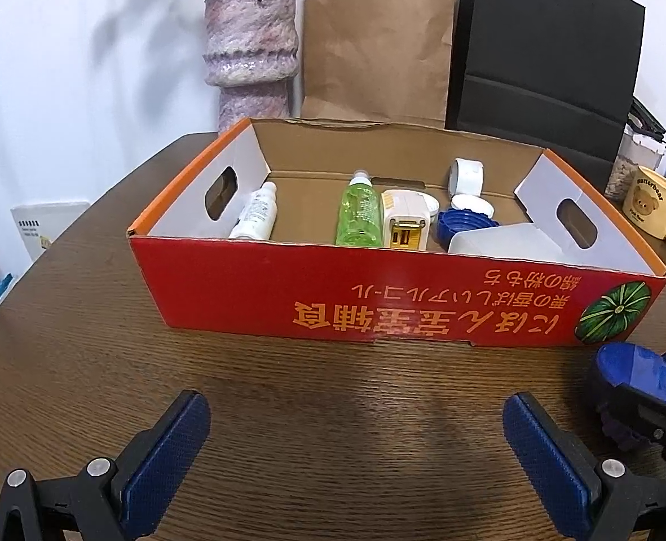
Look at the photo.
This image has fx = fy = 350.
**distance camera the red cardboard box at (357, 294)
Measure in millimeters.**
About 168 mm

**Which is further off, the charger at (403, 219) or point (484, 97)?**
Point (484, 97)

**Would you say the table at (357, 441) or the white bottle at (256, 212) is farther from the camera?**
The white bottle

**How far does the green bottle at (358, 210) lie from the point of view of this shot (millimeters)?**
About 250 mm

